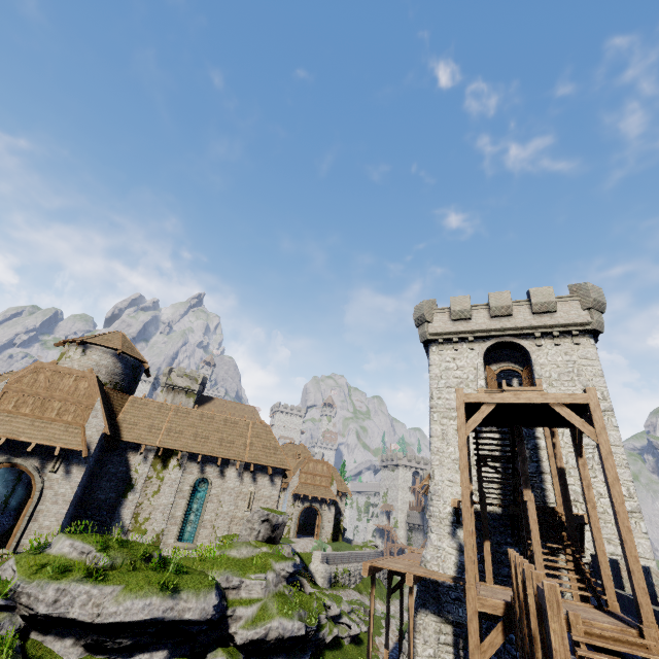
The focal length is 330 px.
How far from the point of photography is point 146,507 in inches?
820

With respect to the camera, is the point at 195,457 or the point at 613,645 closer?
the point at 613,645

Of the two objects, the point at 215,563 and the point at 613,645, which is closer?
the point at 613,645

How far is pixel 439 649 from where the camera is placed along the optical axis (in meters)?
15.5

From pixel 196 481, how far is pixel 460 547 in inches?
668

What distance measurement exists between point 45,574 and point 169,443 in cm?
1055

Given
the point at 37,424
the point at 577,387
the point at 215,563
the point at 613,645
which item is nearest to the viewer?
the point at 613,645

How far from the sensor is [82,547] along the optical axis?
1323cm

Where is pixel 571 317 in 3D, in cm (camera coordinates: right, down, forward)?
(1537, -75, 2089)

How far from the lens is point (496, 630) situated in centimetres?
872

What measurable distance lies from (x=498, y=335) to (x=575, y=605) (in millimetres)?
15144

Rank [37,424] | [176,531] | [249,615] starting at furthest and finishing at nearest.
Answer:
[176,531] > [37,424] > [249,615]

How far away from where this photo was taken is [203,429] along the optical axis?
2433 cm

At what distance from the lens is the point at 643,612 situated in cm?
789

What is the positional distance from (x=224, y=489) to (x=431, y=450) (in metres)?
14.2

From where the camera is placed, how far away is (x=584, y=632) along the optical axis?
7.89 meters

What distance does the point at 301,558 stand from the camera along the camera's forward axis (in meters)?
31.9

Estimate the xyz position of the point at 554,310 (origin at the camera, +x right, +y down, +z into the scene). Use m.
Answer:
(14.51, -1.23, 21.25)

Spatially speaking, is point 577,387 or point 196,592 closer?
point 196,592

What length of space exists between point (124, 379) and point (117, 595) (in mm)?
15335

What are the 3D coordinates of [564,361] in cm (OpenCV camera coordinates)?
(1447, 199, 2027)

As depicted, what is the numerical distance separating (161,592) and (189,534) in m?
9.36

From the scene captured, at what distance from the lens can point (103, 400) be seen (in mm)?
20609
